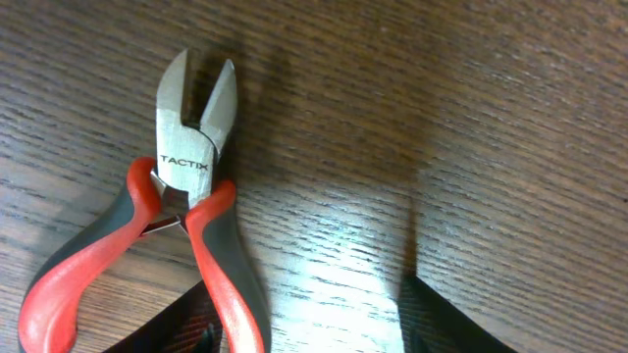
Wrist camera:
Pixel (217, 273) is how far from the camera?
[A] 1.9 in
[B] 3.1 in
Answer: B
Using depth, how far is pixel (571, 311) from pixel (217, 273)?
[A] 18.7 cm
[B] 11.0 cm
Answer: B
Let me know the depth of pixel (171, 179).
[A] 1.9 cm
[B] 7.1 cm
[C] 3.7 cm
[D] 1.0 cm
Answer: B
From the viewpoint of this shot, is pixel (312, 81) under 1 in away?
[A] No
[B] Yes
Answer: A
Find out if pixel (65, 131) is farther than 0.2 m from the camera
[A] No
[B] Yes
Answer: A
